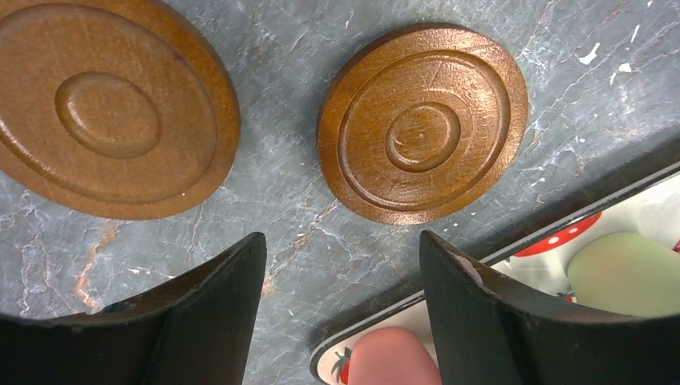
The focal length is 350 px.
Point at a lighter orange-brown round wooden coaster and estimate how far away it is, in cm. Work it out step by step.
Pixel: (423, 116)
Endpoints: (373, 220), (468, 29)
Apparent size = sqrt((468 - 373)^2 + (220 - 29)^2) = 213 px
True size: about 10.7 cm
Distance from the camera = focal length * true size / apparent size = 350 * 10.7 / 213 = 17.6 cm
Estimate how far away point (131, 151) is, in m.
0.163
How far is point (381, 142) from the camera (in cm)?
17.7
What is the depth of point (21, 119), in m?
0.144
